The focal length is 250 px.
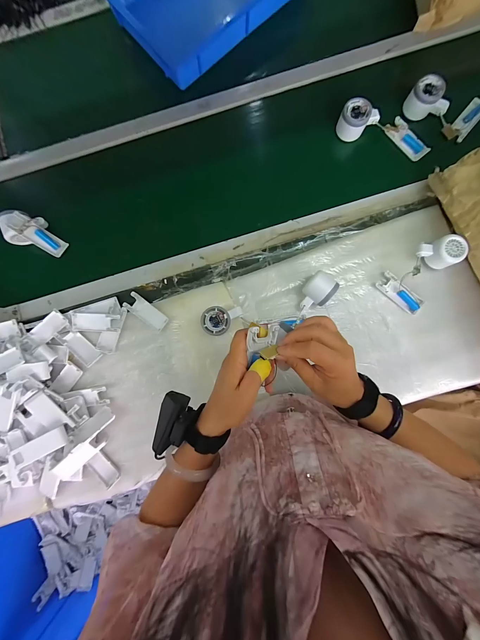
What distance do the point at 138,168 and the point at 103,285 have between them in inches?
14.80

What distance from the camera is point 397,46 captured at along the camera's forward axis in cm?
55.7

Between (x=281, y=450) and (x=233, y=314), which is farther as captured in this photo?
(x=233, y=314)

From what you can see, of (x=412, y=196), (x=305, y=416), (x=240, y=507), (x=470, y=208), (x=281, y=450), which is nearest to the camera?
(x=240, y=507)

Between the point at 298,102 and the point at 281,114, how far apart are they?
0.051 m

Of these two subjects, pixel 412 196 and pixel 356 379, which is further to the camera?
pixel 412 196

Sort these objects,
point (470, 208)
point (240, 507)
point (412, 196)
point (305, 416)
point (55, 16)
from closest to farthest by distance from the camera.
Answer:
point (240, 507) → point (305, 416) → point (470, 208) → point (412, 196) → point (55, 16)

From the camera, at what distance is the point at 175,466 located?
312 mm

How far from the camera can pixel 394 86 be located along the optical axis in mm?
565

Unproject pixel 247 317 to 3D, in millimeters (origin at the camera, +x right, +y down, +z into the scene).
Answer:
(16, -5, 538)

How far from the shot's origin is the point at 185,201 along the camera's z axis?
31.47 inches

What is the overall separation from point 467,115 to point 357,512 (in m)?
0.796

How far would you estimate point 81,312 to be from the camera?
535 mm

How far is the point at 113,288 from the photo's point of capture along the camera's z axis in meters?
0.561

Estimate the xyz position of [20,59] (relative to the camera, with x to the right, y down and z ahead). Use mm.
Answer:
(-533, -633, 595)

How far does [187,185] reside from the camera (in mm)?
779

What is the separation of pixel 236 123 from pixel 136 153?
29.8cm

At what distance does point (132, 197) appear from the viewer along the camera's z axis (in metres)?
0.721

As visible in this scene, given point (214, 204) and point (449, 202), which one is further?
point (214, 204)

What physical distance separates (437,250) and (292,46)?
2.110 feet

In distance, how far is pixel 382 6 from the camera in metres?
0.546

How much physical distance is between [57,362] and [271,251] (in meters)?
0.522

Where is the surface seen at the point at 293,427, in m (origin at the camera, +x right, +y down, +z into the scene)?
(0.069, 0.138, 0.315)
